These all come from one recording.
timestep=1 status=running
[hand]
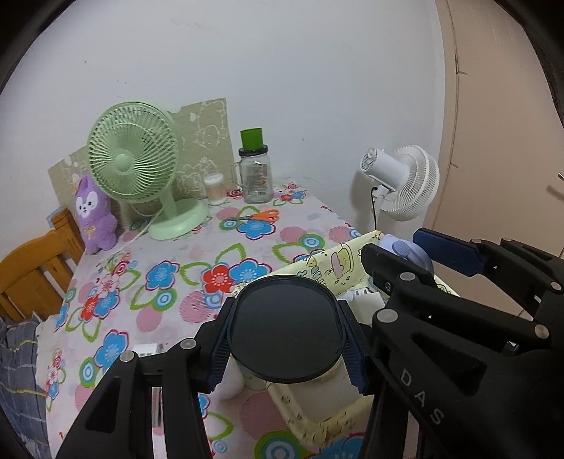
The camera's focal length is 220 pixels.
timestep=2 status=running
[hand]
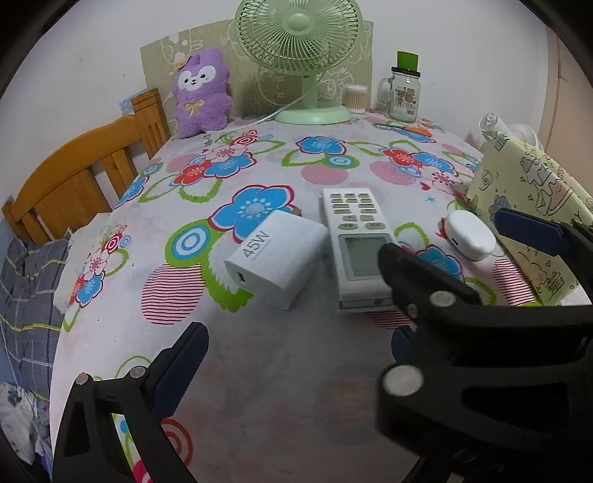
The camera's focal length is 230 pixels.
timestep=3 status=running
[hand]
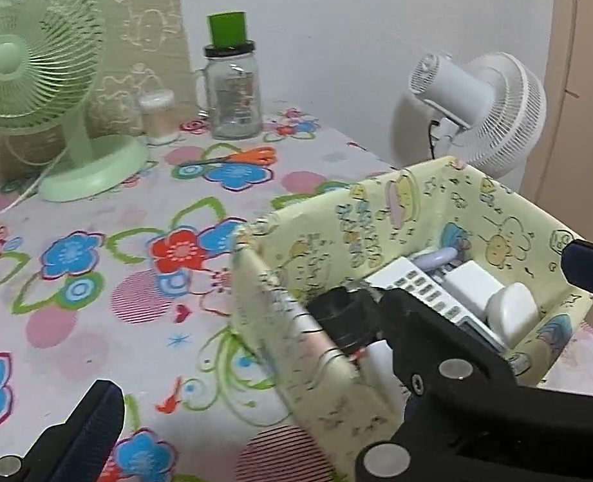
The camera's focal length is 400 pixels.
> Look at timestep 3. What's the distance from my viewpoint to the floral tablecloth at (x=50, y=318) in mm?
294 mm
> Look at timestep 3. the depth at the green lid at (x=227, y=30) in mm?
475 mm
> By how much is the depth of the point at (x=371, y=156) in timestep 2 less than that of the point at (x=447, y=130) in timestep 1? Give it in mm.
462 mm
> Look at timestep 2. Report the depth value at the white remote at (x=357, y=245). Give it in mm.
137 mm
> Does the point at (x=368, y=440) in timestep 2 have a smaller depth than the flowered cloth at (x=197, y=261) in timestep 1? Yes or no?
Yes
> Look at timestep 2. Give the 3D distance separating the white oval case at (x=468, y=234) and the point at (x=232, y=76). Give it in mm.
583 mm
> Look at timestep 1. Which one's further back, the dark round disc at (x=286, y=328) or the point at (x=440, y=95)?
The point at (x=440, y=95)
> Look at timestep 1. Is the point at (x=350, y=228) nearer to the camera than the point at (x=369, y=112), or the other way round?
The point at (x=350, y=228)
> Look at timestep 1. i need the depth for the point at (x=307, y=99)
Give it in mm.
555 mm
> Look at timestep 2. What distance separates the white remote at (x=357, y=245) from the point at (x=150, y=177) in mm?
339 mm
